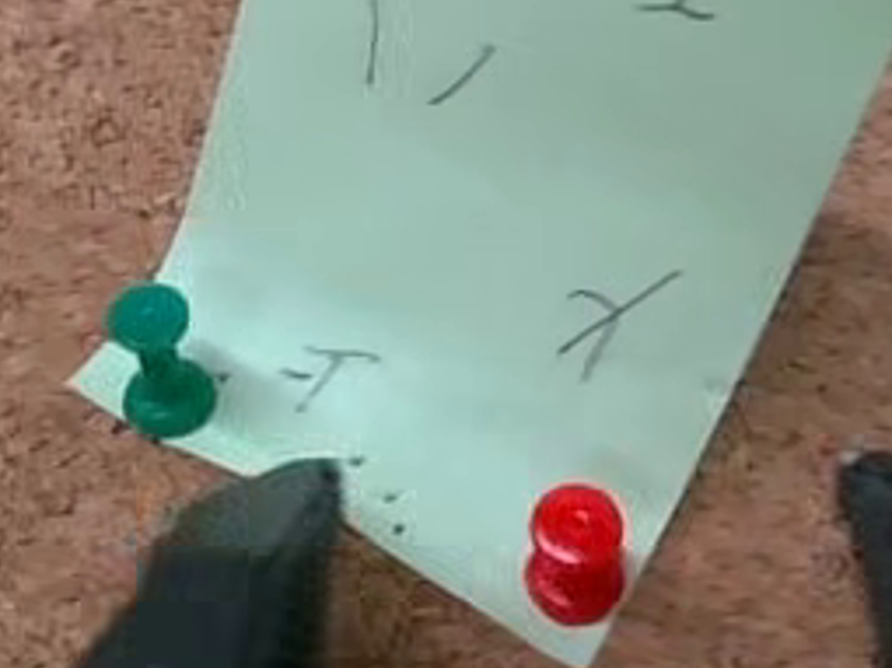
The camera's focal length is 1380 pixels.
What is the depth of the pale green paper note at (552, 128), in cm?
11.8
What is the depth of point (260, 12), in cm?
12.0
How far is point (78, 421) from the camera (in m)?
0.117
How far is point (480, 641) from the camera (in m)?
0.109
